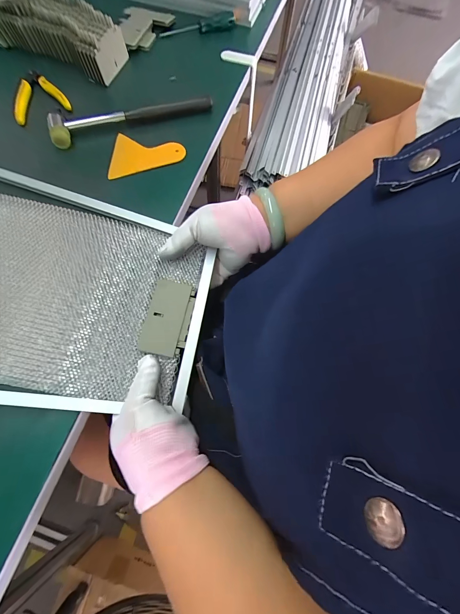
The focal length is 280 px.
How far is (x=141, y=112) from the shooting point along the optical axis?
410 millimetres

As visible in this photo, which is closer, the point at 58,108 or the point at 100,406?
the point at 100,406

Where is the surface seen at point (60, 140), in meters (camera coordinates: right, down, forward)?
(-0.231, -0.226, 0.382)

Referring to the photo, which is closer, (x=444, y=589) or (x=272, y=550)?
(x=444, y=589)

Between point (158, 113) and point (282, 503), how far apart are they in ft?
1.62

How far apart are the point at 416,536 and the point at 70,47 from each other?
66.9 centimetres

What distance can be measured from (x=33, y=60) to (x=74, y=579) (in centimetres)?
106.9

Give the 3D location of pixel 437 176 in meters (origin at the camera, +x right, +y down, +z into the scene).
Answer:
(0.106, -0.067, 0.144)

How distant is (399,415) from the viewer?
11.9 cm

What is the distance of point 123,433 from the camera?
24.2cm

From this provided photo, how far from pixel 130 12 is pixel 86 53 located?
17.2 centimetres

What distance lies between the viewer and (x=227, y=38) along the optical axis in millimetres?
521

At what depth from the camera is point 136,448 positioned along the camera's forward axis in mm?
227

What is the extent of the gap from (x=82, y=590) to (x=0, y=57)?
1.06 metres

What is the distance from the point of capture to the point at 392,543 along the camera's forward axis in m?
0.10

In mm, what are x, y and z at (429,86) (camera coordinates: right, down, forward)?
(151, -166, 212)

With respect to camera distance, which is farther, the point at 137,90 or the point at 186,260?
the point at 137,90

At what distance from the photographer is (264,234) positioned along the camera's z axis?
1.026ft

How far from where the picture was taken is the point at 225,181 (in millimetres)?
1445

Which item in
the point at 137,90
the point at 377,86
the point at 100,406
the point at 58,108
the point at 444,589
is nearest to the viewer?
the point at 444,589

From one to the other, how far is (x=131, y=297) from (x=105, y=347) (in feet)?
0.20

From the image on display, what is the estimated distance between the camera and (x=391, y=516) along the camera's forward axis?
9.9cm

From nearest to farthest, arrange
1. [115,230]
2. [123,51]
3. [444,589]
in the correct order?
[444,589]
[115,230]
[123,51]
